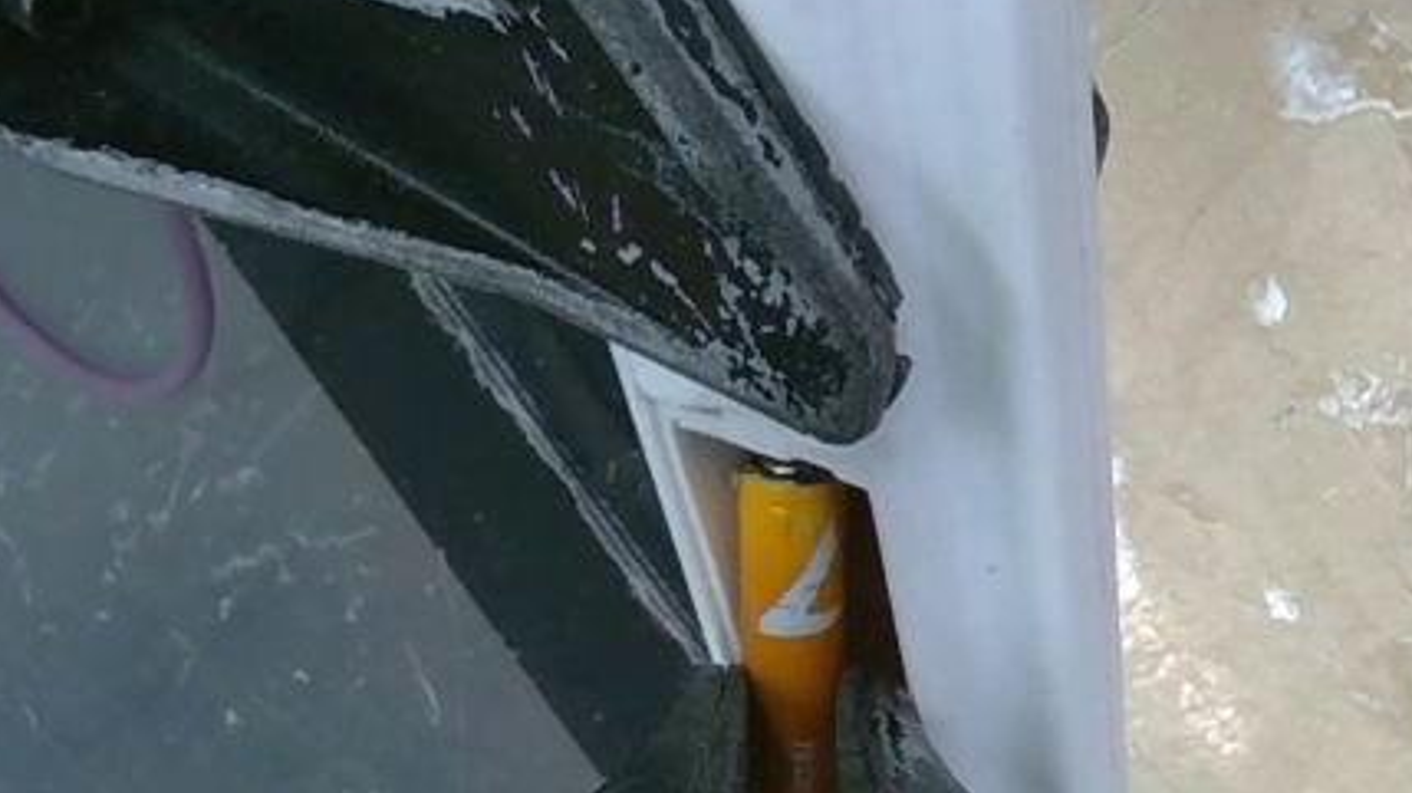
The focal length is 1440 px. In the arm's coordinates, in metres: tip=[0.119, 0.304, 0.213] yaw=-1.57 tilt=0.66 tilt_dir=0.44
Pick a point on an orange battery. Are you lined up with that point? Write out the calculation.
Orange battery: pixel (794, 505)
Where the gripper would land if it went straight down: (1069, 382)
Gap right in the picture ≈ 0.004 m
Gap up in the picture ≈ 0.025 m (measured parallel to the ground, though from here the point appears below the landing spot)
Picture right, in the arm's axes = (cos(yaw), sin(yaw)) = (cos(-1.57), sin(-1.57)) = (0.001, -1.000)
Picture up, in the arm's axes = (-sin(yaw), cos(yaw)) = (1.000, 0.001)
Move = gap right × picture right + gap up × picture up = 0.004 × (0.001, -1.000) + 0.025 × (1.000, 0.001) = (0.025, -0.004) m
Goal = tip + move = (0.119, 0.304) + (0.025, -0.004) = (0.144, 0.300) m
Length of the move = √(0.025² + (-0.004)²) = 0.025 m
Lined up (within 0.02 m)? 0.025 ≥ 0.02, so no
